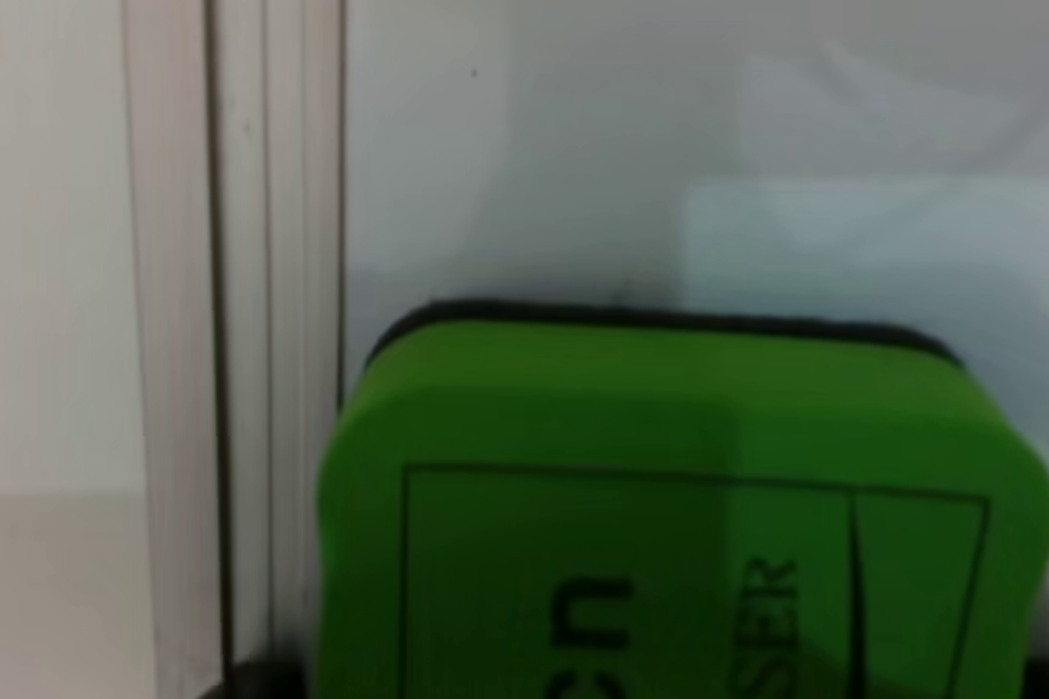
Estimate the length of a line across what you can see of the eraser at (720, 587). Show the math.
True size: about 5.9 cm
Opposite edges: (322, 587), (1038, 587)
Apparent size = 1038 - 322 = 716 px
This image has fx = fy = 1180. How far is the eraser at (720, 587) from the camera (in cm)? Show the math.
Distance from the camera = focal length * true size / apparent size = 1180 * 5.9 / 716 = 9.7 cm
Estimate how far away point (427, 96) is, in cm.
10.5
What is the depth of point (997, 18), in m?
0.104
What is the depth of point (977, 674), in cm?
10.2
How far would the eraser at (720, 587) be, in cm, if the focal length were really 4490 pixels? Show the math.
Distance from the camera = focal length * true size / apparent size = 4490 * 5.9 / 716 = 37.0 cm
